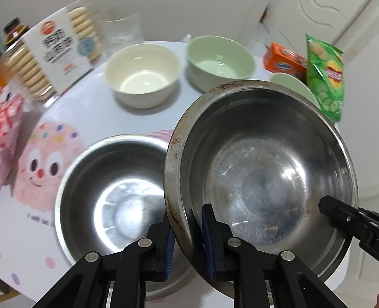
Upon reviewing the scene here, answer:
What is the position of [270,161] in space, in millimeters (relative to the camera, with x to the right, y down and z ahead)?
(82, 7, 165)

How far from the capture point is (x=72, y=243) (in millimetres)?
151

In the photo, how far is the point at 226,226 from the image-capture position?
0.09 m

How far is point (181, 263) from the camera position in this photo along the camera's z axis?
166 mm

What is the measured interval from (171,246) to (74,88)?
32.7cm

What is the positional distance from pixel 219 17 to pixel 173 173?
0.97 meters

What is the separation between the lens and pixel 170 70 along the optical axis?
263mm

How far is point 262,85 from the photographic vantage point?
136 millimetres

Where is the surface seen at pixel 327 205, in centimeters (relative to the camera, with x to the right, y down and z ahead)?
(13.4, 4.8, 12.5)

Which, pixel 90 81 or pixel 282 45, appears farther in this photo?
pixel 282 45

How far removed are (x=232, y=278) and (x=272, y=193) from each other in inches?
4.53

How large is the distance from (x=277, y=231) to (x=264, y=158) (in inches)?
2.98

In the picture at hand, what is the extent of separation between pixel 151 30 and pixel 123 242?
1.01m

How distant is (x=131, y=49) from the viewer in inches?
9.38

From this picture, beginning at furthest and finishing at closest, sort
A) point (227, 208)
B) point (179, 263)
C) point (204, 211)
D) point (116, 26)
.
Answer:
1. point (116, 26)
2. point (179, 263)
3. point (227, 208)
4. point (204, 211)

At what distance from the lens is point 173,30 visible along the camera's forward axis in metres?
0.80

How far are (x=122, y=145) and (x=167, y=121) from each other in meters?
0.09

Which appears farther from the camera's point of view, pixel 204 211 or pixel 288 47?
pixel 288 47

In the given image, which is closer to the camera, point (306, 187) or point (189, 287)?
point (306, 187)

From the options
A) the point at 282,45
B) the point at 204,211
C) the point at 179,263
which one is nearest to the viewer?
the point at 204,211

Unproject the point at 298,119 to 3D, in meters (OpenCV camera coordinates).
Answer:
(0.110, -0.037, 0.152)

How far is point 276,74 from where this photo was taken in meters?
0.25

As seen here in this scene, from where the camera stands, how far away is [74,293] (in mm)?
42
